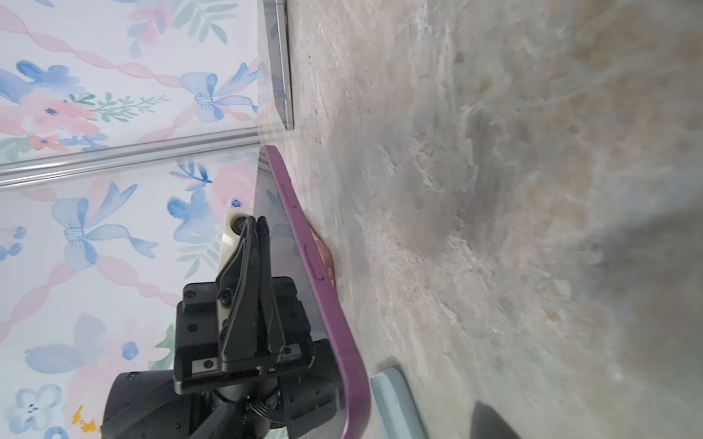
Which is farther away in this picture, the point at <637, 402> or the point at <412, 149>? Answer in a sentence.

Between the point at <637, 402> and the point at <412, 149>, the greater distance from the camera belongs to the point at <412, 149>.

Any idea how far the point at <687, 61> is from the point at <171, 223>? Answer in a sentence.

distance from the point at <687, 61> to the point at <171, 223> is roughly 0.777 metres

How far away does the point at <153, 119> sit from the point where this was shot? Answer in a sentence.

In this image, the depth of the point at <153, 119> is roughly 0.651 metres.

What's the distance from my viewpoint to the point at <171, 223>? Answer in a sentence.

Measured from the camera, the point at <171, 223> is 0.703 metres away.

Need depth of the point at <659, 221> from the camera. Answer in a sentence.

Along the camera's viewing axis, the point at <659, 221> is 0.081 metres out.

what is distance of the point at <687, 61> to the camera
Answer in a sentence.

Along the camera's viewing axis, the point at <687, 61> is 0.072 metres out.

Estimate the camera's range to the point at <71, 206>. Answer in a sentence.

The camera is separated from the point at <71, 206> by 0.664 metres.

